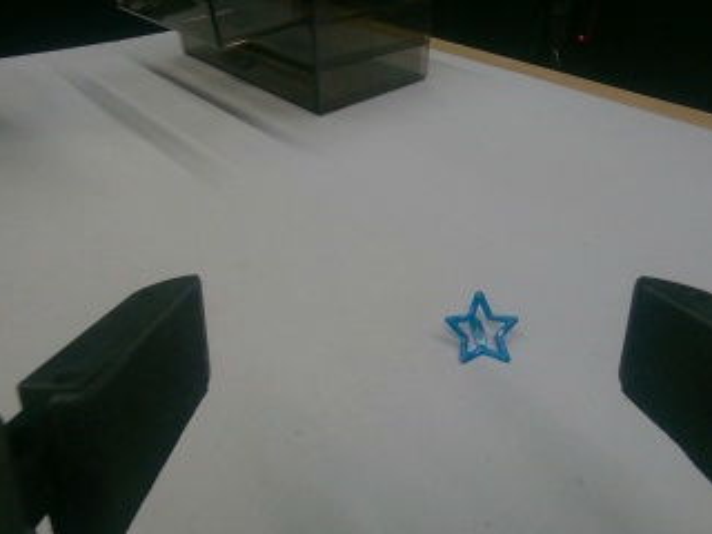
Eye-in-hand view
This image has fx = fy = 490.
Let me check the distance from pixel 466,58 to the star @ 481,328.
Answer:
41.4 cm
